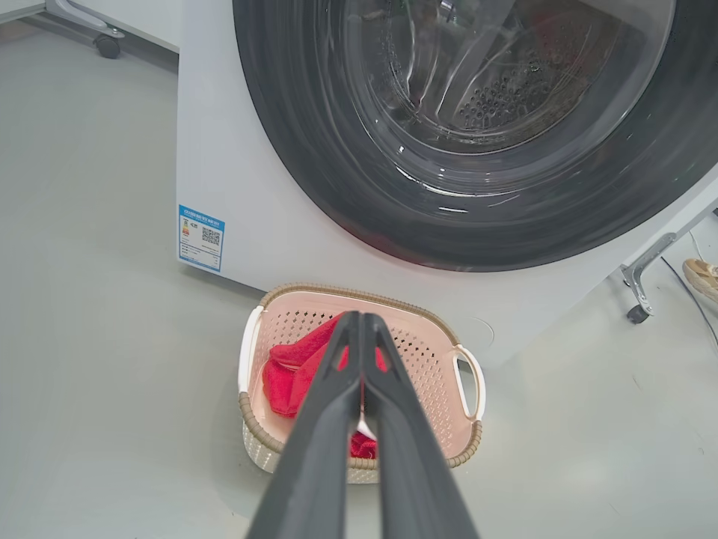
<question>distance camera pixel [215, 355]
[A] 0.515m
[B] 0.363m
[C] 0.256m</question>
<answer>[A] 0.515m</answer>
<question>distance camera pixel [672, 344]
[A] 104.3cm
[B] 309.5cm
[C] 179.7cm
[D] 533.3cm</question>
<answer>[A] 104.3cm</answer>
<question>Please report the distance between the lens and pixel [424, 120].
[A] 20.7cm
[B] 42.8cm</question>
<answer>[B] 42.8cm</answer>
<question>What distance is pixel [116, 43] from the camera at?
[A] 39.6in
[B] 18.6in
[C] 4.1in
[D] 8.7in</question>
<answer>[A] 39.6in</answer>
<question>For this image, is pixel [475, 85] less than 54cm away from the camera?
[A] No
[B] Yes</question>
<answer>[B] Yes</answer>
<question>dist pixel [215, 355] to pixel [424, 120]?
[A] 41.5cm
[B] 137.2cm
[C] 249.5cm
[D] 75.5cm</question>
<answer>[A] 41.5cm</answer>
